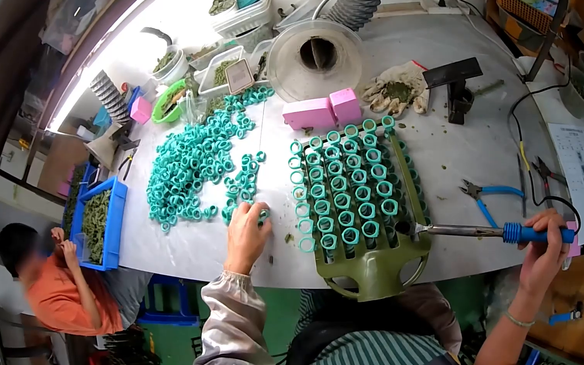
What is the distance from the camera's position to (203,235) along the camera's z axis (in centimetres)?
57.4

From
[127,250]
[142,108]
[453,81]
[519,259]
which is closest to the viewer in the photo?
[519,259]

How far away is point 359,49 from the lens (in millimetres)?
434

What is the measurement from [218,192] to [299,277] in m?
0.310

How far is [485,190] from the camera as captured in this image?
1.149ft

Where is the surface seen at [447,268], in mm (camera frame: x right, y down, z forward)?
(277, 151, 340)

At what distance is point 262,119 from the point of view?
2.105ft

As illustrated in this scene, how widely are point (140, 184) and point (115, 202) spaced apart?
0.133 metres

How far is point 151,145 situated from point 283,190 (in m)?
0.677

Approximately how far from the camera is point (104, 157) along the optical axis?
801 mm

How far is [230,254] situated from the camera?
403mm

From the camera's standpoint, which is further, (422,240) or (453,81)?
(453,81)

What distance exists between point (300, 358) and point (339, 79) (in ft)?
2.061

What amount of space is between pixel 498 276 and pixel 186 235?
1143 millimetres

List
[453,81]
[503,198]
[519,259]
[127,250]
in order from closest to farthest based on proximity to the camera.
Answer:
[519,259] → [503,198] → [453,81] → [127,250]

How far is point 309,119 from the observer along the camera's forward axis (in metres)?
0.565

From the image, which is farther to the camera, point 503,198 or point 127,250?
point 127,250

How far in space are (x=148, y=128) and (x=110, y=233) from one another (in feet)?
1.634

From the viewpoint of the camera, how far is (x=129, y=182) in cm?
83.5

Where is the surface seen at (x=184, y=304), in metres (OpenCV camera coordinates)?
(-0.634, 0.697, 1.151)

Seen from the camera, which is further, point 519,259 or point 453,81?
point 453,81

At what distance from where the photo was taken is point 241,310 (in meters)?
0.353

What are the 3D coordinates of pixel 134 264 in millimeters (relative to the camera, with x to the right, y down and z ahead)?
(-543, 270, 651)
